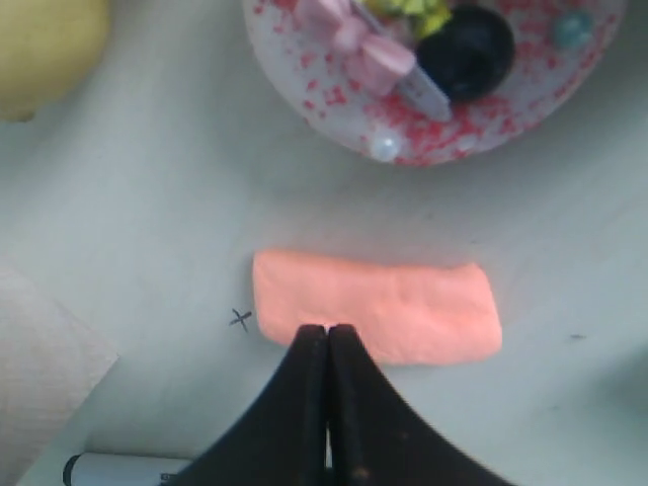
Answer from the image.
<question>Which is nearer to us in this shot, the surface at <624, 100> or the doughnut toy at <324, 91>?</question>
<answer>doughnut toy at <324, 91></answer>
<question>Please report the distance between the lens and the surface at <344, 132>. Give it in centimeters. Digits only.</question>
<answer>10.0</answer>
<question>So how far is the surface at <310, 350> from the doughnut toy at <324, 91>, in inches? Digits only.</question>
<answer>2.0</answer>
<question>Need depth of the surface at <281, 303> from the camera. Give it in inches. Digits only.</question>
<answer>6.2</answer>
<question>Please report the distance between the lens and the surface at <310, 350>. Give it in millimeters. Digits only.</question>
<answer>101</answer>
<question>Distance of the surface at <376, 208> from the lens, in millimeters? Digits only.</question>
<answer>149</answer>
